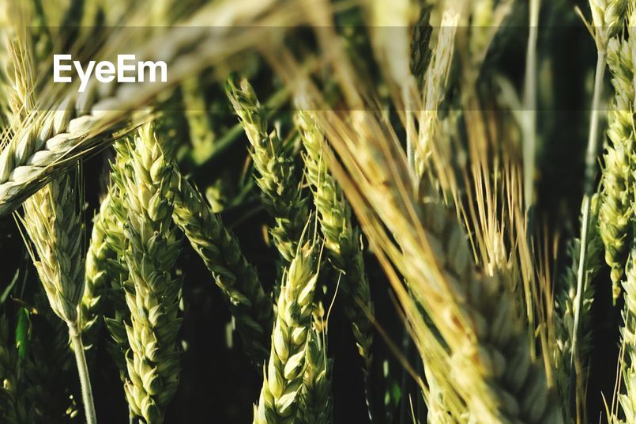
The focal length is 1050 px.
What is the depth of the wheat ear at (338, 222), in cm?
32.3
